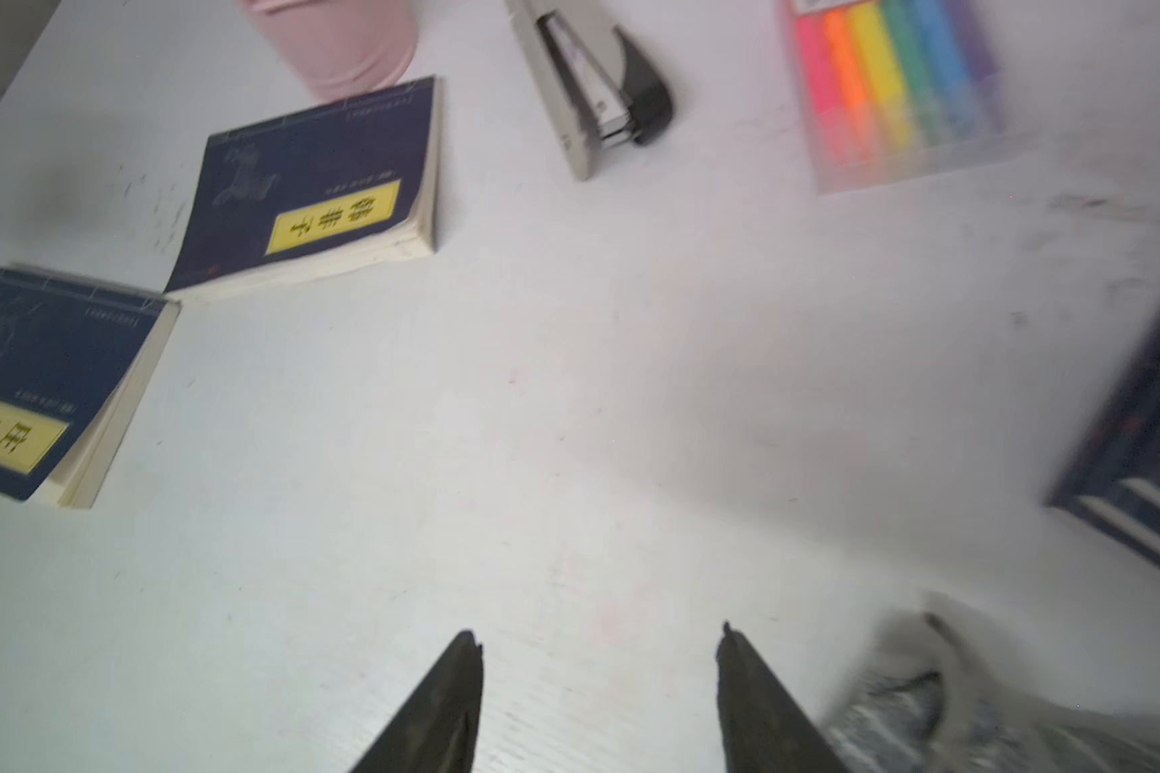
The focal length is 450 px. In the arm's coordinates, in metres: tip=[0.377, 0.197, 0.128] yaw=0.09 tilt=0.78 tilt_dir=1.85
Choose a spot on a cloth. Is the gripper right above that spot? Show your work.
Cloth: pixel (989, 731)
Going straight down, the gripper lands at: (633, 600)
Error right in the image ≈ 0.126 m
Error up in the image ≈ -0.036 m
Image right, in the arm's axes = (cos(yaw), sin(yaw)) = (cos(0.09), sin(0.09)) = (0.996, 0.090)
Image up, in the arm's axes = (-sin(yaw), cos(yaw)) = (-0.090, 0.996)
Move = error right · image right + error up · image up = 0.126 · (0.996, 0.090) + (-0.036) · (-0.090, 0.996) = (0.129, -0.025) m
New position = tip + move = (0.377, 0.197) + (0.129, -0.025) = (0.506, 0.172) m
Distance to move = √(0.129² + (-0.025)²) = 0.131 m
Lined up (within 0.02 m)? 0.131 ≥ 0.02, so no
